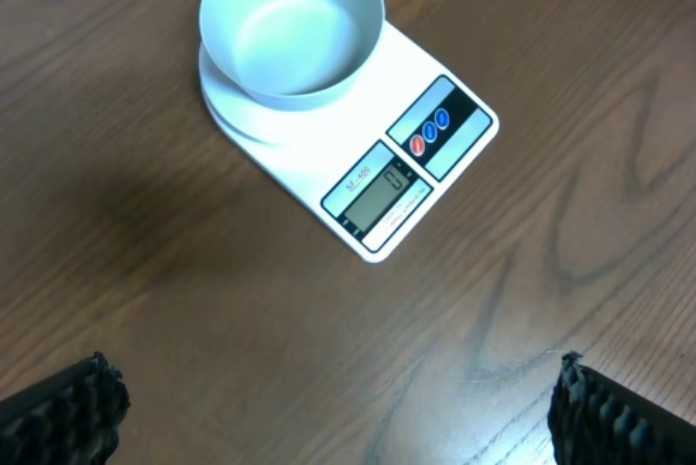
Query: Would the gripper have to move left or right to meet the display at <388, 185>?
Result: right
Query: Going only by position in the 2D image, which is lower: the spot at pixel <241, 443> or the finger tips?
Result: the spot at pixel <241, 443>
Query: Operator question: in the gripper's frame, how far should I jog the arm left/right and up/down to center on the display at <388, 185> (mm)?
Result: right: 36 millimeters; down: 50 millimeters
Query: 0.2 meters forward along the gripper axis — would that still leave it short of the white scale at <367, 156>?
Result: yes
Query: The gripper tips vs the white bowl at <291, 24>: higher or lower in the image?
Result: lower
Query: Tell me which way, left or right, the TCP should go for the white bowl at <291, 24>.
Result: left
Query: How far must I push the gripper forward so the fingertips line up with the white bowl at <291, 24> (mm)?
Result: about 304 millimeters
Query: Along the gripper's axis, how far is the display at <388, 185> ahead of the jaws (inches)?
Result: about 9.8 inches
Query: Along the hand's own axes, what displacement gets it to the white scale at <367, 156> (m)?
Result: right: 0.020 meters; down: 0.030 meters; forward: 0.258 meters
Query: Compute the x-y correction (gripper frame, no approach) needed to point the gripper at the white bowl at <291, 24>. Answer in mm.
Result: left: 37 millimeters; up: 58 millimeters
